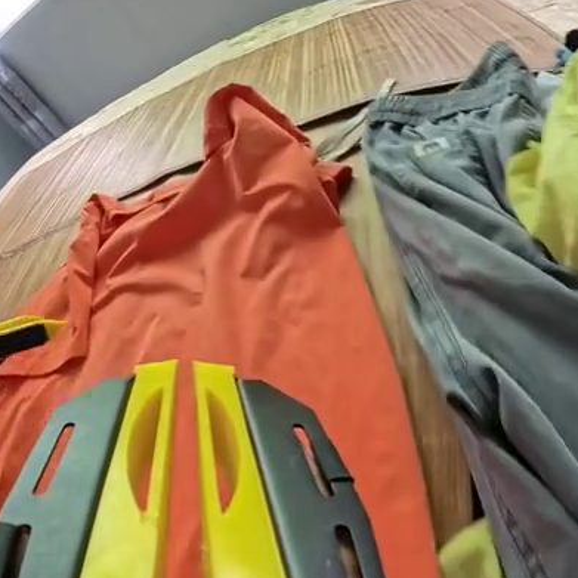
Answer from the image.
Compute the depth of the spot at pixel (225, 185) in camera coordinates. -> 53.4 cm
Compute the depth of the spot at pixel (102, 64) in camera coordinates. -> 188.2 cm
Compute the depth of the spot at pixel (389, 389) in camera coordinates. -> 29.2 cm
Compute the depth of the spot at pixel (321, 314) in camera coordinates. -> 36.8 cm
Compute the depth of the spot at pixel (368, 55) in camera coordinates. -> 73.1 cm
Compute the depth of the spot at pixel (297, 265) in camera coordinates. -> 42.0 cm
